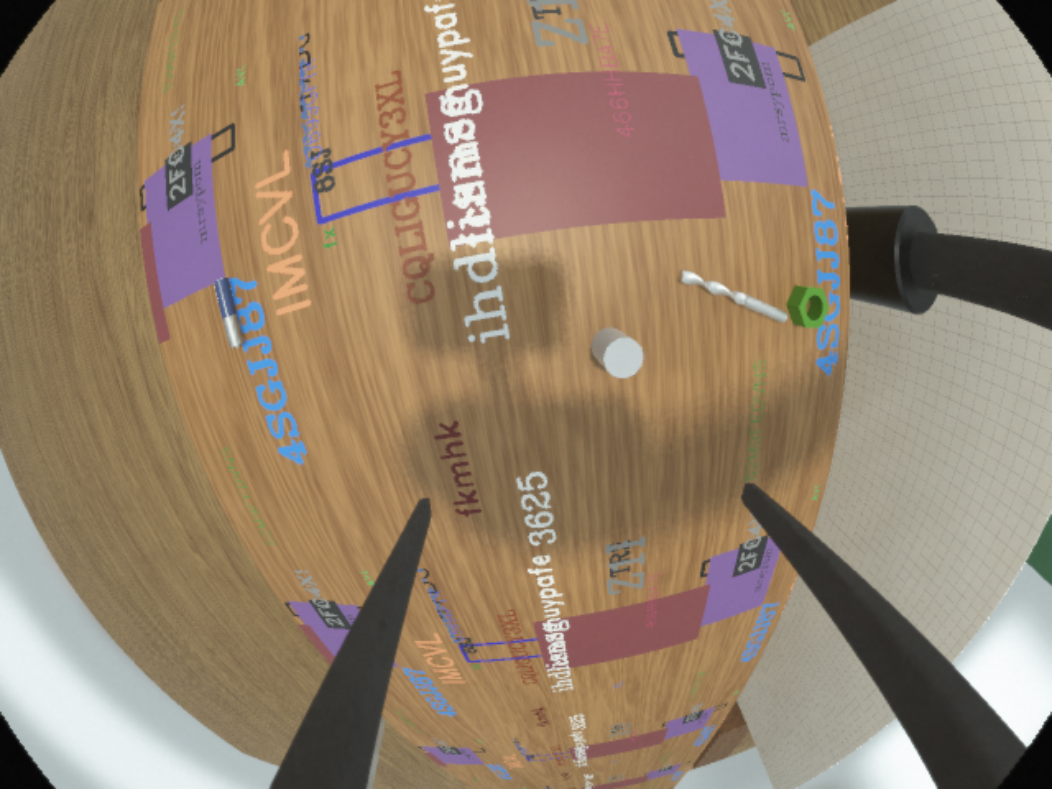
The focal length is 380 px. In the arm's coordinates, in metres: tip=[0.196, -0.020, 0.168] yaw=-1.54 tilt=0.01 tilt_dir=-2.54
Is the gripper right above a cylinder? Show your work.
Cylinder: at (617, 352)
Where the gripper would land: (548, 362)
Offset right in the image ≈ 0.029 m
Offset up in the image ≈ 0.013 m
Image right, in the arm's axes = (cos(yaw), sin(yaw)) = (cos(-1.54), sin(-1.54)) = (0.031, -1.000)
Image up, in the arm's axes = (-sin(yaw), cos(yaw)) = (1.000, 0.031)
Move = offset right × image right + offset up × image up = 0.029 × (0.031, -1.000) + 0.013 × (1.000, 0.031) = (0.014, -0.029) m
New position = tip + move = (0.196, -0.020) + (0.014, -0.029) = (0.210, -0.049) m
Length of the move = √(0.014² + (-0.029)²) = 0.032 m
Lined up (within 0.02 m)? 0.032 ≥ 0.02, so no
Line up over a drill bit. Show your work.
Drill bit: at (735, 296)
Where the gripper would land: (548, 362)
Offset right in the image ≈ 0.109 m
Offset up in the image ≈ 0.043 m
Image right, in the arm's axes = (cos(yaw), sin(yaw)) = (cos(-1.54), sin(-1.54)) = (0.031, -1.000)
Image up, in the arm's axes = (-sin(yaw), cos(yaw)) = (1.000, 0.031)
Move = offset right × image right + offset up × image up = 0.109 × (0.031, -1.000) + 0.043 × (1.000, 0.031) = (0.046, -0.108) m
New position = tip + move = (0.196, -0.020) + (0.046, -0.108) = (0.242, -0.128) m
Length of the move = √(0.046² + (-0.108)²) = 0.117 m
Lined up already (within 0.02 m)? 0.117 ≥ 0.02, so no
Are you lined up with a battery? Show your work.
Battery: at (229, 313)
Where the gripper would land: (548, 362)
Offset right in the image ≈ -0.196 m
Offset up in the image ≈ 0.041 m
Image right, in the arm's axes = (cos(yaw), sin(yaw)) = (cos(-1.54), sin(-1.54)) = (0.031, -1.000)
Image up, in the arm's axes = (-sin(yaw), cos(yaw)) = (1.000, 0.031)
Move = offset right × image right + offset up × image up = -0.196 × (0.031, -1.000) + 0.041 × (1.000, 0.031) = (0.035, 0.197) m
New position = tip + move = (0.196, -0.020) + (0.035, 0.197) = (0.231, 0.177) m
Length of the move = √(0.035² + 0.197²) = 0.200 m
Lined up (within 0.02 m)? 0.200 ≥ 0.02, so no
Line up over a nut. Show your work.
Nut: at (814, 308)
Where the gripper would land: (548, 362)
Offset right in the image ≈ 0.178 m
Offset up in the image ≈ 0.042 m
Image right, in the arm's axes = (cos(yaw), sin(yaw)) = (cos(-1.54), sin(-1.54)) = (0.031, -1.000)
Image up, in the arm's axes = (-sin(yaw), cos(yaw)) = (1.000, 0.031)
Move = offset right × image right + offset up × image up = 0.178 × (0.031, -1.000) + 0.042 × (1.000, 0.031) = (0.048, -0.177) m
New position = tip + move = (0.196, -0.020) + (0.048, -0.177) = (0.244, -0.197) m
Length of the move = √(0.048² + (-0.177)²) = 0.183 m
Lined up already (within 0.02 m)? 0.183 ≥ 0.02, so no
